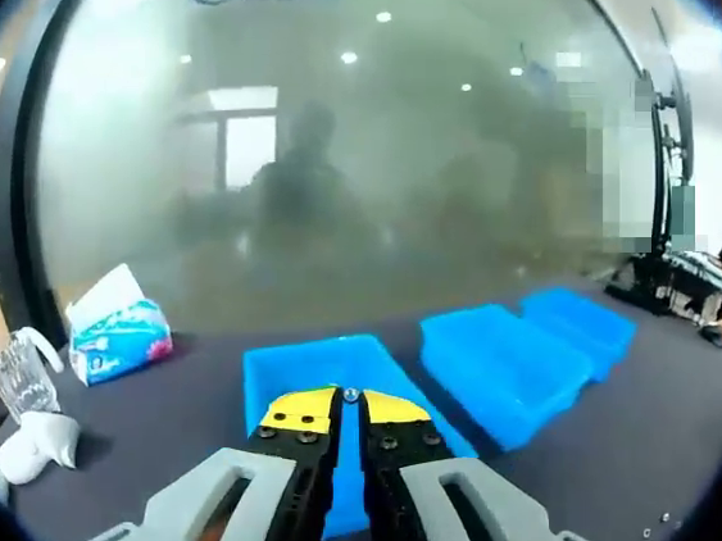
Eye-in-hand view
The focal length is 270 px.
[request] Camera distance of the spot at column 231, row 98?
1. 263 mm
2. 475 mm
[reply] 1.
[request] Of the two, the spot at column 532, row 109 and the spot at column 562, row 167, which is closest to the camera?
1. the spot at column 562, row 167
2. the spot at column 532, row 109
[reply] 2.
[request] How much distance separates the camera from the spot at column 357, row 330?
1. 1318 mm
2. 694 mm
3. 366 mm
4. 2502 mm
[reply] 3.
[request] Next: the spot at column 307, row 307 or the spot at column 166, row 154, which is closer to the camera?
1. the spot at column 307, row 307
2. the spot at column 166, row 154
[reply] 2.
